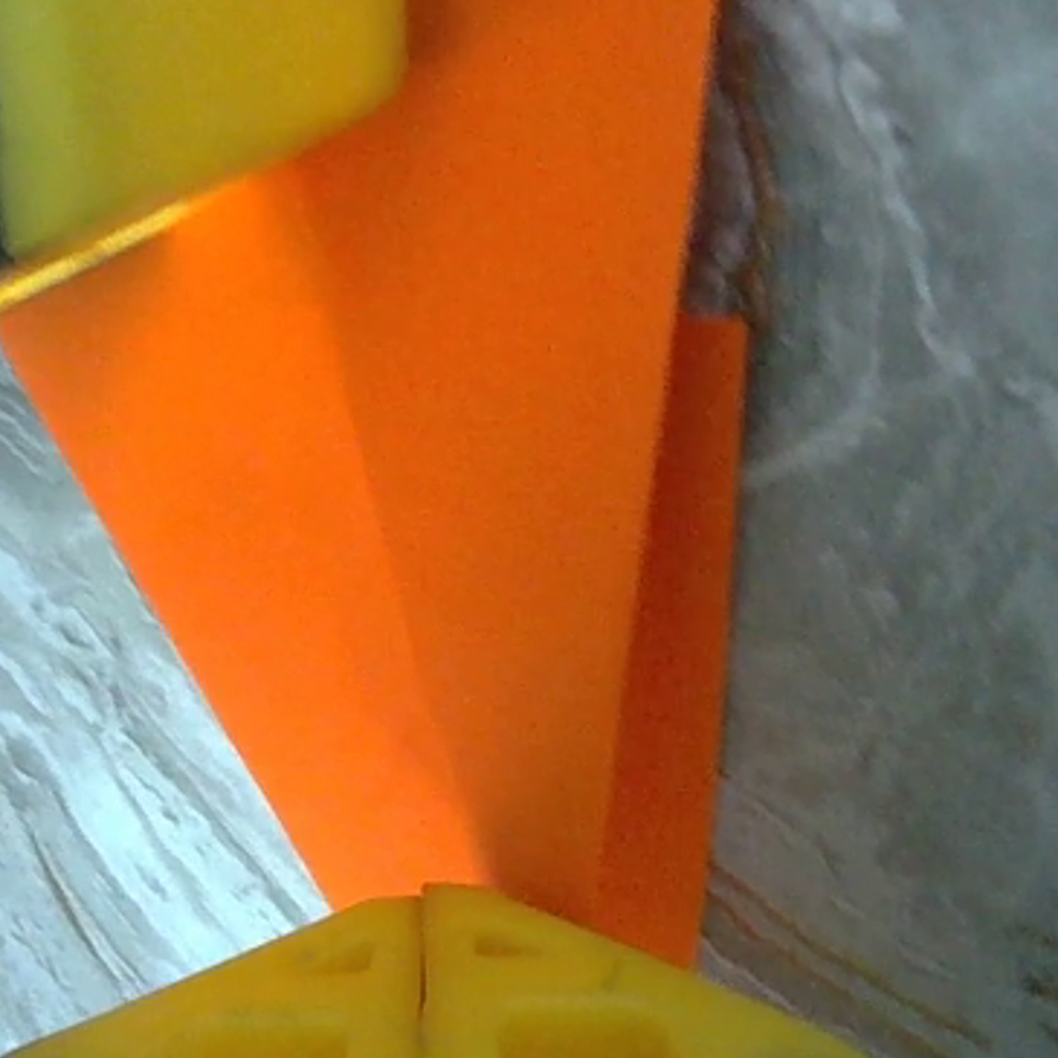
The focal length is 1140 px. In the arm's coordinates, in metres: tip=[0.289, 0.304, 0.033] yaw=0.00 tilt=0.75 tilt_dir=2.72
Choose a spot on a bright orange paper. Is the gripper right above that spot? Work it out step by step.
Bright orange paper: pixel (355, 415)
Where the gripper would land: (544, 871)
Error right in the picture ≈ -0.012 m
Error up in the picture ≈ 0.043 m
Picture right, in the arm's axes = (cos(yaw), sin(yaw)) = (cos(0.00), sin(0.00)) = (1.000, 0.000)
Picture up, in the arm's axes = (-sin(yaw), cos(yaw)) = (0.000, 1.000)
Move = error right × picture right + error up × picture up = -0.012 × (1.000, 0.000) + 0.043 × (0.000, 1.000) = (-0.012, 0.043) m
Target = tip + move = (0.289, 0.304) + (-0.012, 0.043) = (0.277, 0.347) m
Distance to move = √((-0.012)² + 0.043²) = 0.045 m
Lined up (within 0.02 m)? 0.045 ≥ 0.02, so no
